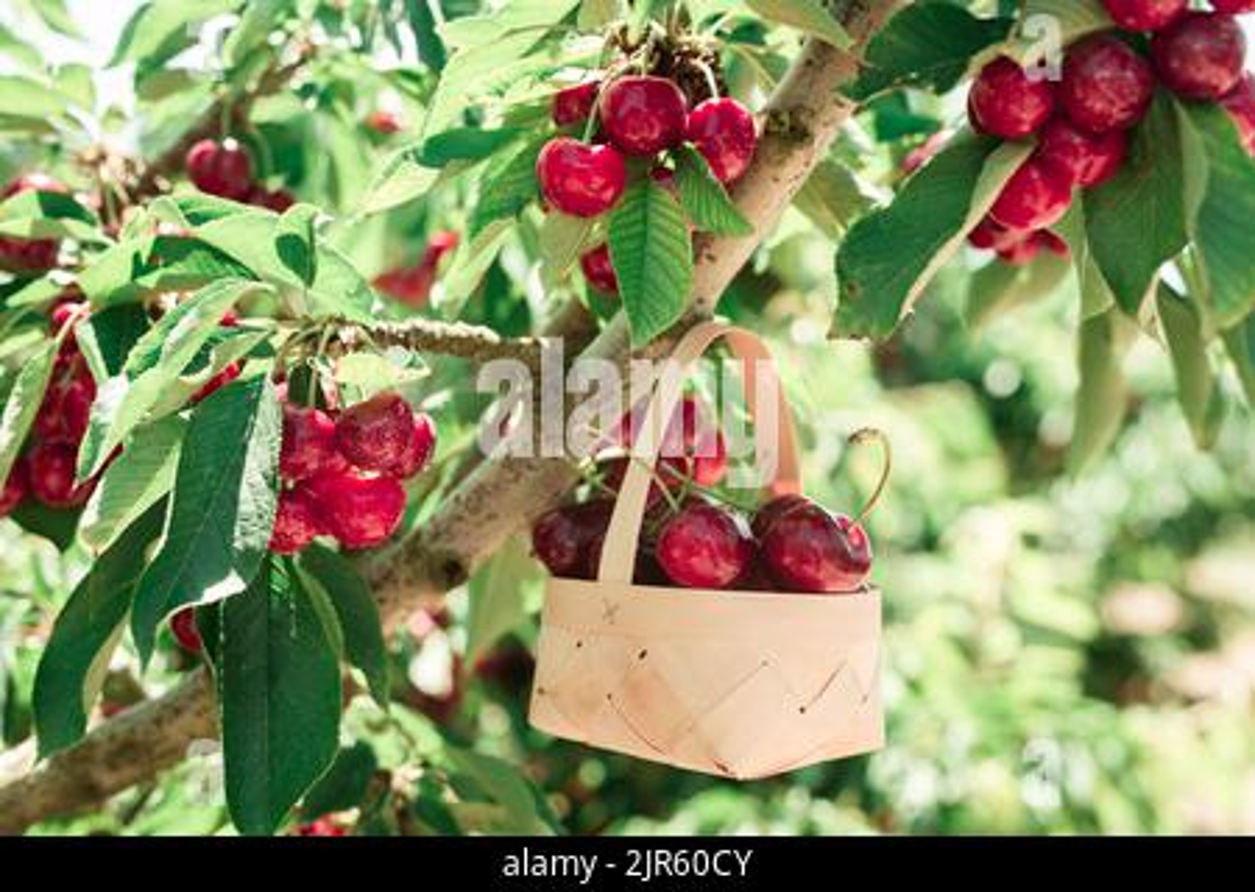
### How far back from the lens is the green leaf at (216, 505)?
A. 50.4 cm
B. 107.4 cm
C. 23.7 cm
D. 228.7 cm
A.

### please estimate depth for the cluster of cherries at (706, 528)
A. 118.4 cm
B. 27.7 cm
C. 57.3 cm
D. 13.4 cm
C.

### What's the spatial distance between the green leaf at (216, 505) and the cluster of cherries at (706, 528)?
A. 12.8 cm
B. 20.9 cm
A.

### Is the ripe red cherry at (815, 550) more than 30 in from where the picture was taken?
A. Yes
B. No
B.

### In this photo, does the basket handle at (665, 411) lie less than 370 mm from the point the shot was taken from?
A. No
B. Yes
A.

